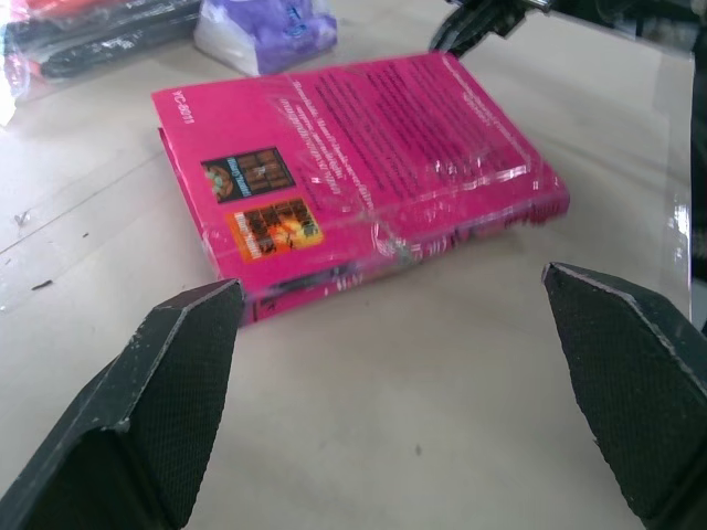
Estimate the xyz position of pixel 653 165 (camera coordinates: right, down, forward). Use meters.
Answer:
(0.269, -0.092, 0.386)

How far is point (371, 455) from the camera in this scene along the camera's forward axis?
0.174 m

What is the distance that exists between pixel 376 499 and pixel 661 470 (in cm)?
12.0

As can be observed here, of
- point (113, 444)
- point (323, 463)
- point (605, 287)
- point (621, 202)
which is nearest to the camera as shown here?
point (113, 444)

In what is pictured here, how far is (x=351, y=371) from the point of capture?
0.197 metres

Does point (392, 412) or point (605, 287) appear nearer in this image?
point (605, 287)

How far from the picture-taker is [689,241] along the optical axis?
321 mm

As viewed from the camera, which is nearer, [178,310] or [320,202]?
[178,310]

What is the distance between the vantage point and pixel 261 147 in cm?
24.6

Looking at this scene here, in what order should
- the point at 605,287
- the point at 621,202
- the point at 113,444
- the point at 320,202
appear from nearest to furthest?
the point at 113,444
the point at 605,287
the point at 320,202
the point at 621,202

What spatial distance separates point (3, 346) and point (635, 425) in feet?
0.745

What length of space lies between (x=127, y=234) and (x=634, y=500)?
24.3 cm

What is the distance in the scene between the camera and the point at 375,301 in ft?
0.746

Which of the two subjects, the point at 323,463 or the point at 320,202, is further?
the point at 320,202

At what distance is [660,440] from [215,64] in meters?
0.407

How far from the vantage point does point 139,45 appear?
36.0cm

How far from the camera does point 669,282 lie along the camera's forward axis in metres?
0.287

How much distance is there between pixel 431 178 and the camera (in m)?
0.257

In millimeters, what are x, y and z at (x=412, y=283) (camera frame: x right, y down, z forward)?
(33, 9, 243)

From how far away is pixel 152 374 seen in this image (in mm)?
61

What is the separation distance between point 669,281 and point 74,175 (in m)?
0.387

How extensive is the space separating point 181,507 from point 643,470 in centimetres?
7.2

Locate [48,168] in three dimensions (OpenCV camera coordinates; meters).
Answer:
(-0.185, -0.060, 0.260)
